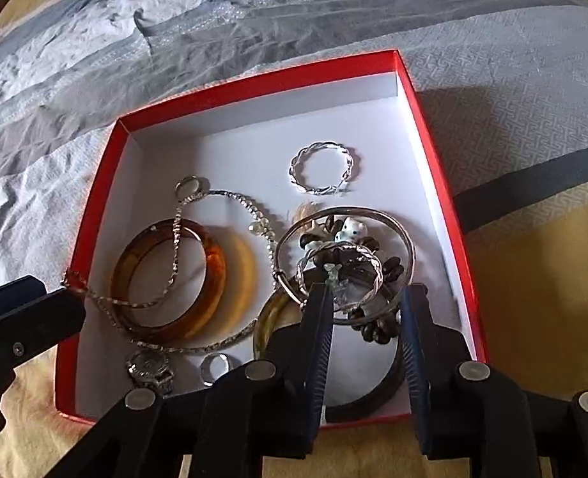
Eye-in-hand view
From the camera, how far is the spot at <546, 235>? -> About 166 millimetres from the camera.
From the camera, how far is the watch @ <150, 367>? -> About 193 millimetres from the camera.
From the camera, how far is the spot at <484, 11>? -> About 291 millimetres from the camera.
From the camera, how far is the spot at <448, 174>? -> About 203 millimetres from the camera.
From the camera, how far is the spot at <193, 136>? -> About 274 millimetres from the camera.
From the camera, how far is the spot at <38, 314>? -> About 124 millimetres from the camera.
